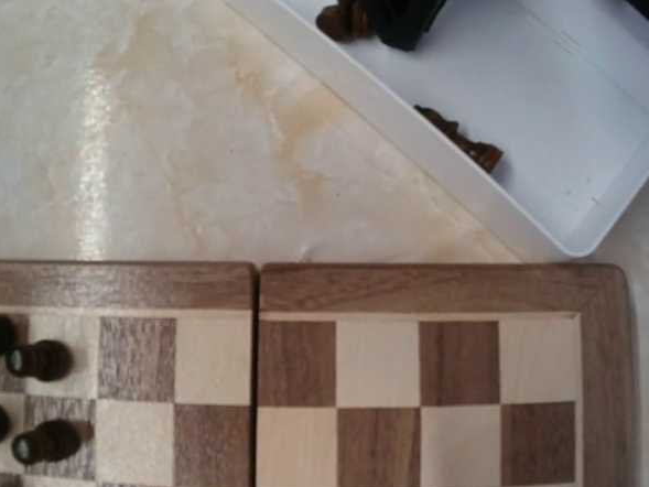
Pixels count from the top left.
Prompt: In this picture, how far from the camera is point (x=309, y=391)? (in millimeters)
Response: 195 millimeters

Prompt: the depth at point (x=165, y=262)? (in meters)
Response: 0.205 meters

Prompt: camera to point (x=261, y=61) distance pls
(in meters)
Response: 0.249 meters

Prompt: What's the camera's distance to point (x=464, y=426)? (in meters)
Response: 0.194 meters

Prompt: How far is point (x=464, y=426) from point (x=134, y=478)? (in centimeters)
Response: 12.0 centimeters

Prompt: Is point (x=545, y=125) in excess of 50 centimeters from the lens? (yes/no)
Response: no

